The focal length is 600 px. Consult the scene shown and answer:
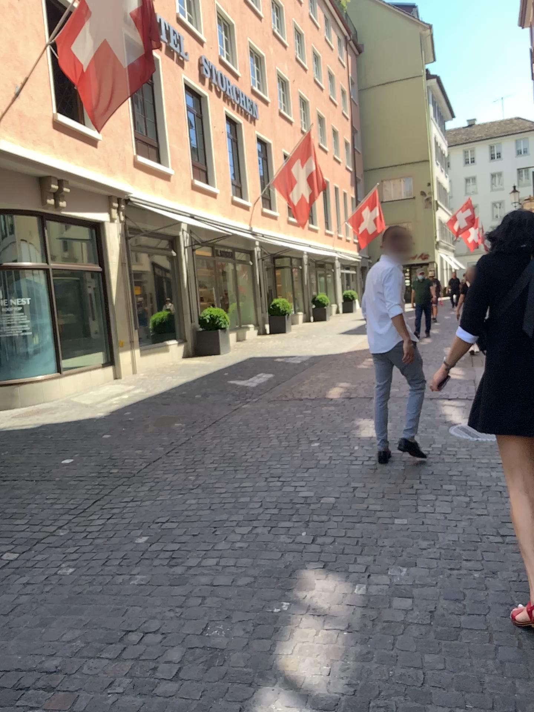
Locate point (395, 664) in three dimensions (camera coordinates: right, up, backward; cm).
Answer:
(45, -111, -213)

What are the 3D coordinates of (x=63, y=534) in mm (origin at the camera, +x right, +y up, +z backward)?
(-1263, -1115, -3688)

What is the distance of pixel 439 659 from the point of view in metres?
2.15

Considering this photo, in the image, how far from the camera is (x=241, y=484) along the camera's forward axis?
4.29m

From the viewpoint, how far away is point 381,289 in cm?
427

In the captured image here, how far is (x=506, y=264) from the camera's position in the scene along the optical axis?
95.7 inches

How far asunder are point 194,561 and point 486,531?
5.12 ft

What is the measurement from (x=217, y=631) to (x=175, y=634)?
0.56 ft

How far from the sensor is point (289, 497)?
12.9 feet

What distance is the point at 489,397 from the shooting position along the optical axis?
2408 mm

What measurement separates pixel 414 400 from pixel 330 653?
2.46 metres

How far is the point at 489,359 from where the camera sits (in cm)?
242

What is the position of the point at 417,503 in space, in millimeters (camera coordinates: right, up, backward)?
(914, -917, -3654)

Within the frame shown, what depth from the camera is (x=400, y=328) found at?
14.3ft

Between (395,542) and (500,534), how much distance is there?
22.4 inches

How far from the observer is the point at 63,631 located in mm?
2539

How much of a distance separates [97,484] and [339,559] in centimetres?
240
